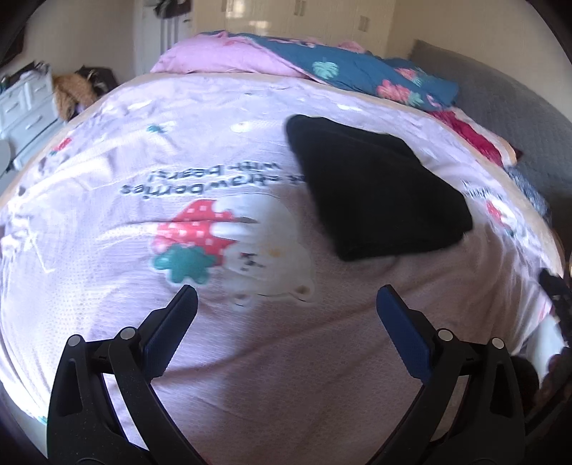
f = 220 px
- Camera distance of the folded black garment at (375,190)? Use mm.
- The camera is separated from the folded black garment at (375,190) by 204 mm.
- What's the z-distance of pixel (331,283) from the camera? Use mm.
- The depth of pixel (331,283) is 176 mm.
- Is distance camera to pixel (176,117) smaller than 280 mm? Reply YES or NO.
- NO
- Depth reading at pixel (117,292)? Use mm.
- From the lens, pixel (117,292) is about 137 mm away.
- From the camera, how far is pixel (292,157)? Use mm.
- Pixel (292,157) has a depth from the camera of 321 mm.
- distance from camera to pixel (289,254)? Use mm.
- Along the camera's viewing axis, pixel (289,254) is 197 mm out.
